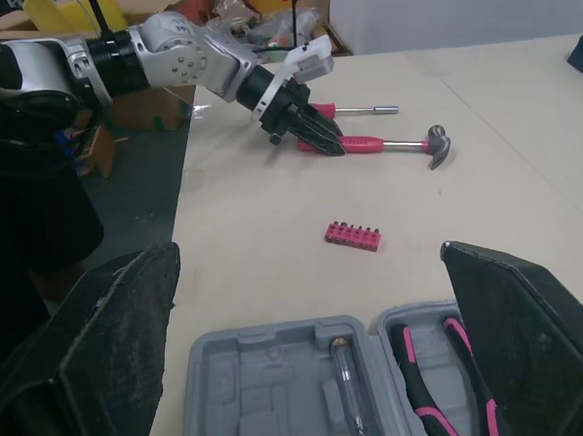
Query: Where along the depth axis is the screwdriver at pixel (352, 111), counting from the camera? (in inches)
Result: 21.3 inches
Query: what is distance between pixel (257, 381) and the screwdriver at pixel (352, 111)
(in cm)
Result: 40.3 centimetres
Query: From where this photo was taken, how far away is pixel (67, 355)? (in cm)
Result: 5.3 centimetres
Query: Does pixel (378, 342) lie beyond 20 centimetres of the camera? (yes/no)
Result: Yes
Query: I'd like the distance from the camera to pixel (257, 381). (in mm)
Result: 250 millimetres
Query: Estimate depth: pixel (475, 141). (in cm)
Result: 47.8 centimetres
